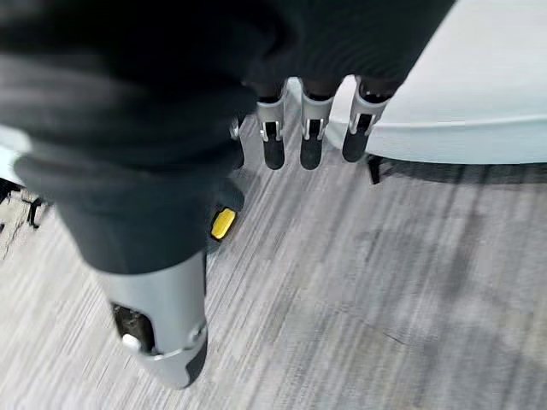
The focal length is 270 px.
| estimated 3D distance, the point at (419, 185) to the point at (244, 223) | 22.6in |
| Euclidean distance the point at (527, 275) to the point at (431, 391) | 11.2in |
| camera proximity the point at (521, 71) vs the point at (431, 391) | the point at (521, 71) |
| depth of the point at (527, 275) | 19.5in |
